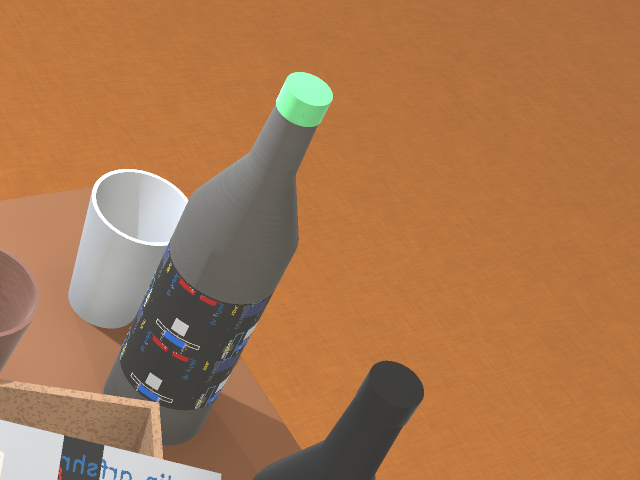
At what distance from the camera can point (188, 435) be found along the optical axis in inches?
43.23

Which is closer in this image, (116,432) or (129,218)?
(116,432)

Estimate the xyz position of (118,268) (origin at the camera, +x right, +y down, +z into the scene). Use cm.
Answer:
(-14.2, 2.0, 109.9)

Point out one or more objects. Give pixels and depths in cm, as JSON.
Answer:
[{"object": "cup", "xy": [119, 257], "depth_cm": 109.0}]

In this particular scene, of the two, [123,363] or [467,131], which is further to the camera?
[467,131]

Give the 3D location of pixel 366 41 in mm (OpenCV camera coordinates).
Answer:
(82, -350, 2759)

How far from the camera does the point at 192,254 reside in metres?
0.985

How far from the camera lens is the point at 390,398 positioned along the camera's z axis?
2.526 ft

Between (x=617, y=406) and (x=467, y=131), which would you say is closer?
(x=617, y=406)

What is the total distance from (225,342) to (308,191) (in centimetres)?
138.1

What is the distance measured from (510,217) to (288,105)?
166.3 centimetres

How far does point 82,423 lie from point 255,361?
1089mm

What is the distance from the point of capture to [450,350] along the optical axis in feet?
7.433

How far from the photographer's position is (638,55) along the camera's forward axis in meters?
3.103

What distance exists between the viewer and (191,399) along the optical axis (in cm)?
106.2

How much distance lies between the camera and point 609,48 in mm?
3078

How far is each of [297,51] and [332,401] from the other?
773 mm

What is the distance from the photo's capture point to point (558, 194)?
8.703 feet
